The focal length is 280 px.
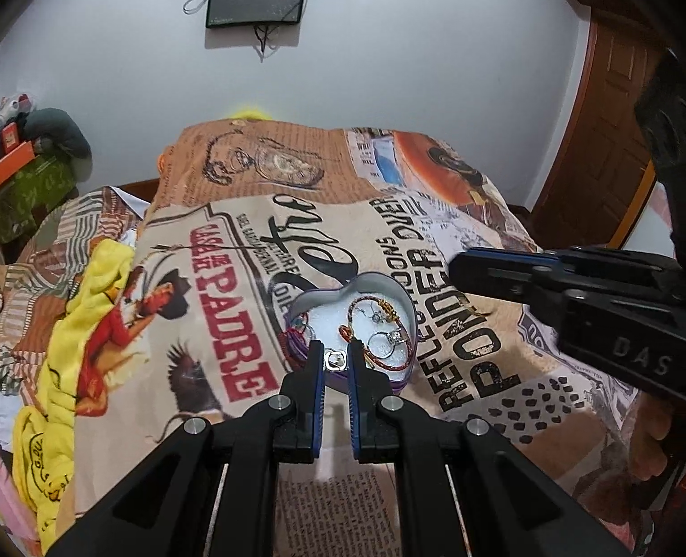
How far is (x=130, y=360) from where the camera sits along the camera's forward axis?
0.174 m

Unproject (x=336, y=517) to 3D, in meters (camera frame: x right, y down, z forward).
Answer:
(-0.003, 0.142, 0.118)

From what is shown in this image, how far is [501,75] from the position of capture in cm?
109.2

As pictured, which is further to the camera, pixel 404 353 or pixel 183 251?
pixel 183 251

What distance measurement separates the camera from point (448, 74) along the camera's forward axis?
42.82 inches

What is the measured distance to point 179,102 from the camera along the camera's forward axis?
90.7cm

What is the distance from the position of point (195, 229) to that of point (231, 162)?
0.594 feet

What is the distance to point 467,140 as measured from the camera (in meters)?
1.403

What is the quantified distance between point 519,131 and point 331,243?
1.885 m

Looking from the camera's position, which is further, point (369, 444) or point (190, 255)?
point (190, 255)

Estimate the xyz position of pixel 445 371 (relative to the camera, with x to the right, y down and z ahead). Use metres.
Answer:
(0.078, 0.070, 0.192)

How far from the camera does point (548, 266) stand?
0.290 ft

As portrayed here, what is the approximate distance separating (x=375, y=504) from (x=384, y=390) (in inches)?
4.09

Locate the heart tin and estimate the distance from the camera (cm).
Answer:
(400,380), 16.9 cm

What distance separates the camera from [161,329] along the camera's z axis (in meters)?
0.190

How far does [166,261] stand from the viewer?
0.782 ft

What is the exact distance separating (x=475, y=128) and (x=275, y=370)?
1.734 metres

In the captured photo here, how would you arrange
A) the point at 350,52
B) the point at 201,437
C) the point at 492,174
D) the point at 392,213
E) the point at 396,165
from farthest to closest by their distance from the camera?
the point at 492,174
the point at 350,52
the point at 396,165
the point at 392,213
the point at 201,437
